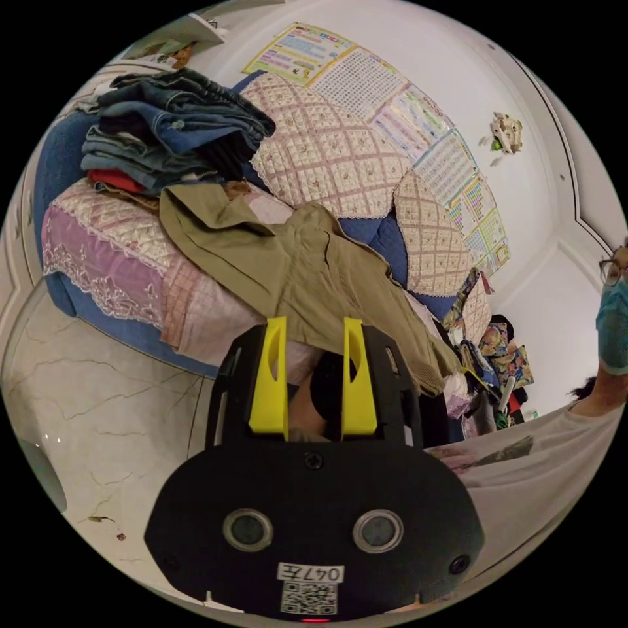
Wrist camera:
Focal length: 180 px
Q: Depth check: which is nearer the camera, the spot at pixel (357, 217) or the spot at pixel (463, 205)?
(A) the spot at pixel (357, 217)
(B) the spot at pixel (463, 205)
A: A
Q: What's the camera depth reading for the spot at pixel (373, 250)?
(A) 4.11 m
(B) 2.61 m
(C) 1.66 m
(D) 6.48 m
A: C
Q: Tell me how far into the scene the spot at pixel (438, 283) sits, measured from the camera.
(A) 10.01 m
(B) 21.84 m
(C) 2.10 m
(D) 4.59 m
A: C
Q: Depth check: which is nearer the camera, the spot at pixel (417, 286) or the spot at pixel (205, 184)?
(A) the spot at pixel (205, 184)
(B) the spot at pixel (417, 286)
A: A
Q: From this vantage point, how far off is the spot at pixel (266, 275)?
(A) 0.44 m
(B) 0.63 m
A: B
